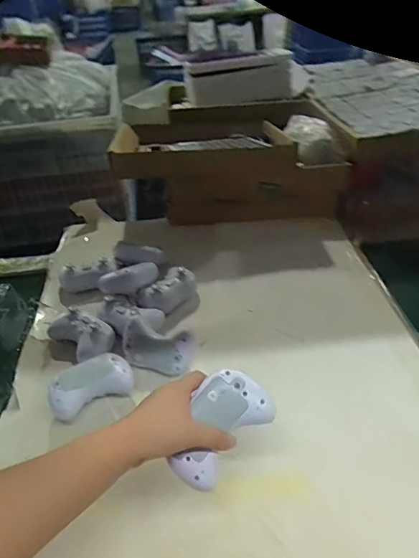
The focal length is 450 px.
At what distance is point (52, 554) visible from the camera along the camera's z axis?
45.5 centimetres

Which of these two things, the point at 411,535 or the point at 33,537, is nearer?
the point at 33,537

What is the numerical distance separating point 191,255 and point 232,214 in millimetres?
131

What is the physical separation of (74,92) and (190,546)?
1.450 metres

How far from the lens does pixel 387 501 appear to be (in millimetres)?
500

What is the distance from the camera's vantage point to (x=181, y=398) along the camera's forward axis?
1.374ft

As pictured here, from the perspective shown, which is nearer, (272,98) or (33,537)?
(33,537)

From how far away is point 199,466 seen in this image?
0.407 m

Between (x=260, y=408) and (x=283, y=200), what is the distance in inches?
23.24

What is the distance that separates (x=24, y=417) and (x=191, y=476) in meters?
0.316

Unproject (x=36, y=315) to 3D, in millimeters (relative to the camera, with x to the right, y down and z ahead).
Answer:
(-297, 64, 766)

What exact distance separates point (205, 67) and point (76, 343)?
3.044 ft

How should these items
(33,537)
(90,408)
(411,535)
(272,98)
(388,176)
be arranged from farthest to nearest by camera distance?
(272,98) → (388,176) → (90,408) → (411,535) → (33,537)

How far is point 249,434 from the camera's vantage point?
576 millimetres

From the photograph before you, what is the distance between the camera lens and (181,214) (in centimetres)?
99.2

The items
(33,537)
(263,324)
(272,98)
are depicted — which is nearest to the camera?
(33,537)

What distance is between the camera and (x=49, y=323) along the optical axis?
74.3 cm

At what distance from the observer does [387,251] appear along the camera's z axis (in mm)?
924

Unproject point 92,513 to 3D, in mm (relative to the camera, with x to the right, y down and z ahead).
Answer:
(-126, 253, 479)

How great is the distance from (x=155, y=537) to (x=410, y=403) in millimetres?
368

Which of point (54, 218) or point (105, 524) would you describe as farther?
point (54, 218)

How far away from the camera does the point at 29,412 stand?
61.6cm

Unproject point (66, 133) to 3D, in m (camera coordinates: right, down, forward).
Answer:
(-0.474, -0.484, 1.476)
